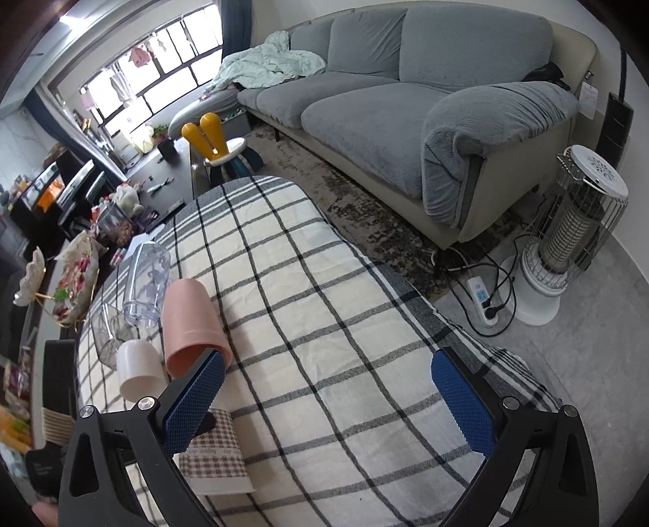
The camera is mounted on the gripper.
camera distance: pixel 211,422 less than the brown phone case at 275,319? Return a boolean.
no brown phone case in view
Determine the distance from pixel 148,270 to the grey sofa at 405,101.
about 894 mm
